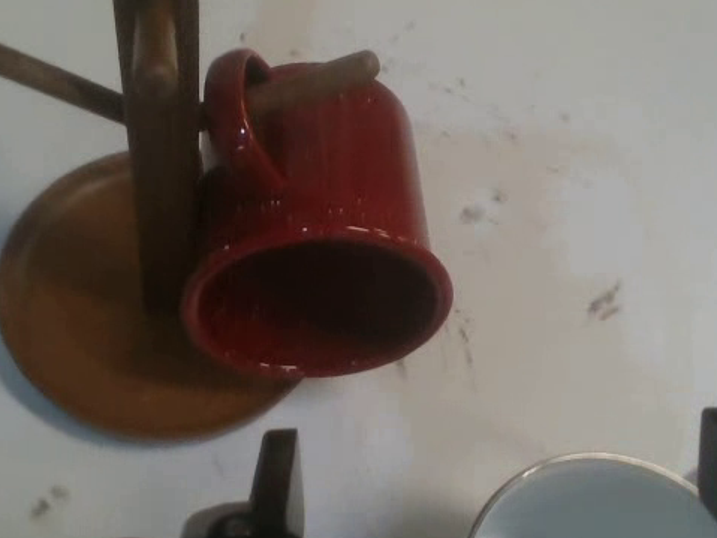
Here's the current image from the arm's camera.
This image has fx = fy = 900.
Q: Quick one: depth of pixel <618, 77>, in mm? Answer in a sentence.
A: The camera sees pixel <618, 77> at a depth of 532 millimetres.
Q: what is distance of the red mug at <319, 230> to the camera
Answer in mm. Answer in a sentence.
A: The camera sees the red mug at <319, 230> at a depth of 292 millimetres.
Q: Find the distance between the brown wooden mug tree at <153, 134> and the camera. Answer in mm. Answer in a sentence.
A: The brown wooden mug tree at <153, 134> appears at a camera distance of 290 millimetres.
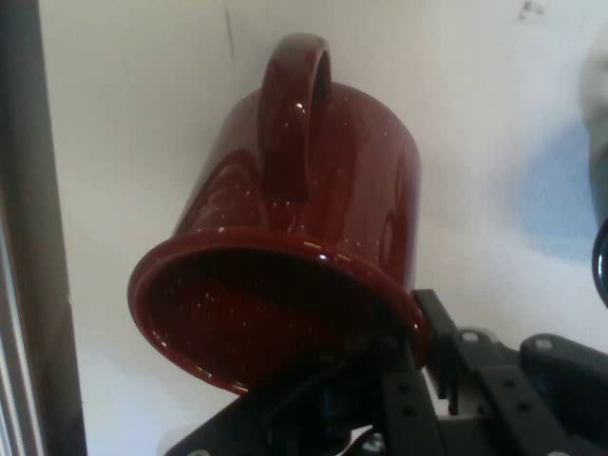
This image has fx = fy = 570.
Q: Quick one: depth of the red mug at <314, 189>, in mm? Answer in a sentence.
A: The camera sees the red mug at <314, 189> at a depth of 153 millimetres.
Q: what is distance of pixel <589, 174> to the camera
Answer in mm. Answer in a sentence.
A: The camera sees pixel <589, 174> at a depth of 292 millimetres.
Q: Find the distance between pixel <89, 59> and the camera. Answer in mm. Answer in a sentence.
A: Pixel <89, 59> appears at a camera distance of 338 millimetres.
